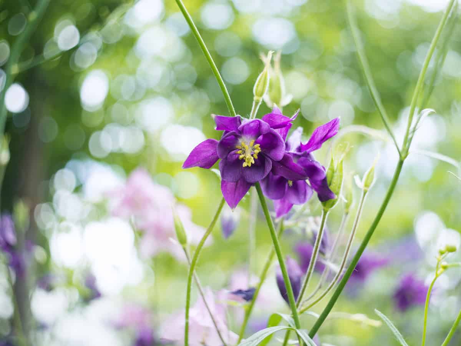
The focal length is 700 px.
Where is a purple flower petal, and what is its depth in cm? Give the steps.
Pixel: (321, 135)
Endpoints: (302, 150), (339, 120)
Size in pixels = √((339 − 302)² + (150 − 120)²) = 48 px
Actual size ≈ 2.1 cm
Distance = focal length × actual size / size in pixels = 700 × 2.1 / 48 = 30.6 cm
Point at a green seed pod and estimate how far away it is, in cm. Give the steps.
Pixel: (262, 80)
Endpoints: (256, 101), (271, 50)
Size in pixels = √((271 − 256)² + (101 − 50)²) = 53 px
Actual size ≈ 2.3 cm
Distance = focal length × actual size / size in pixels = 700 × 2.3 / 53 = 30.4 cm
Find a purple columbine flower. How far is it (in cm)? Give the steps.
Pixel: (247, 153)
Endpoints: (183, 168), (284, 143)
Size in pixels = √((284 − 183)² + (168 − 143)²) = 104 px
Actual size ≈ 4.5 cm
Distance = focal length × actual size / size in pixels = 700 × 4.5 / 104 = 30.3 cm
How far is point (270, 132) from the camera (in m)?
0.297
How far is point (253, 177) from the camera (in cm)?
30.2
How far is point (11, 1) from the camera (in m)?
0.449
